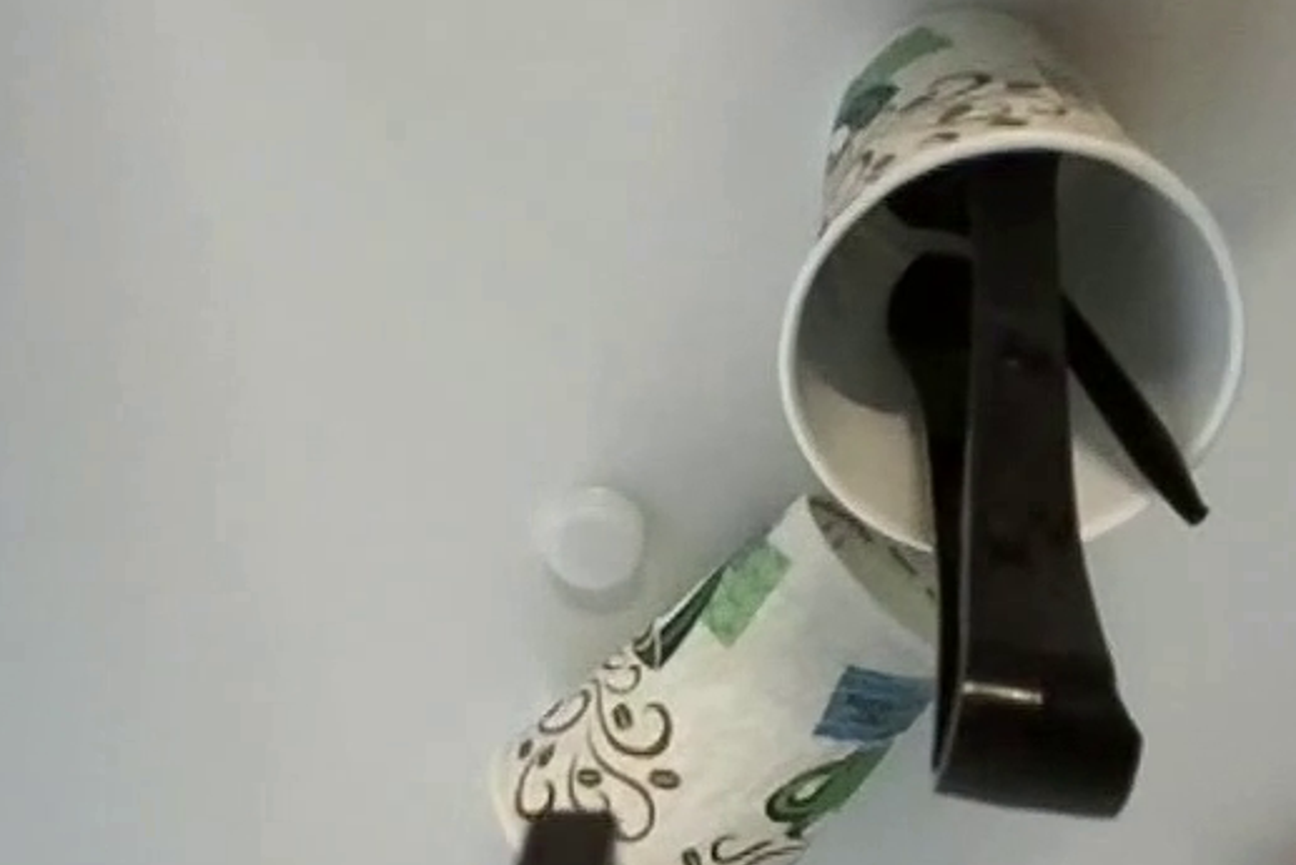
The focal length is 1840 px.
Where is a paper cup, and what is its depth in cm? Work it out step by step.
Pixel: (730, 723)
Edges: (645, 632), (826, 813)
Size in the image = √((826 − 645)² + (813 − 632)²) = 256 px
Physical size ≈ 6.7 cm
Depth = focal length × physical size / size in the image = 1840 × 6.7 / 256 = 48.2 cm
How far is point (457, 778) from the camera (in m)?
0.566
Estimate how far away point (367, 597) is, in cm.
52.6
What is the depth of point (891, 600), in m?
0.464
